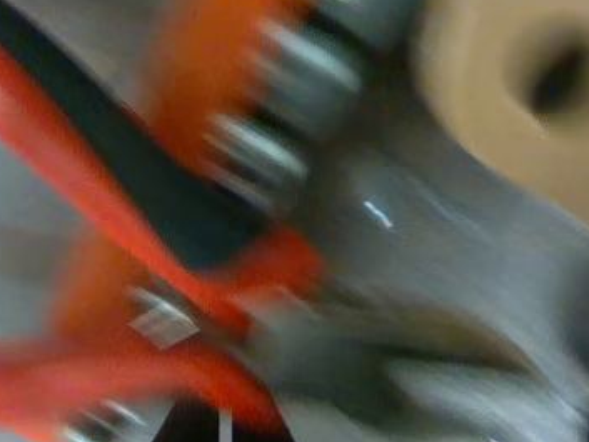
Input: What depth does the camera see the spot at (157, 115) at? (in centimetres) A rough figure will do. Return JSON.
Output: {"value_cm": 8}
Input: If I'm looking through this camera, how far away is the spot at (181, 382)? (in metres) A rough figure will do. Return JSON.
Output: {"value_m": 0.08}
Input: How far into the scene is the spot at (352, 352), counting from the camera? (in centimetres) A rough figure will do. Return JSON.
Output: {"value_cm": 10}
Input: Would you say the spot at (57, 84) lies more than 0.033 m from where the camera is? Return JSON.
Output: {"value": true}
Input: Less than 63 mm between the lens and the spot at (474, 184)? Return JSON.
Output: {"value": false}
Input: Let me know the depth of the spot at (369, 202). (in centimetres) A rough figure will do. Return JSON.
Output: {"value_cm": 10}
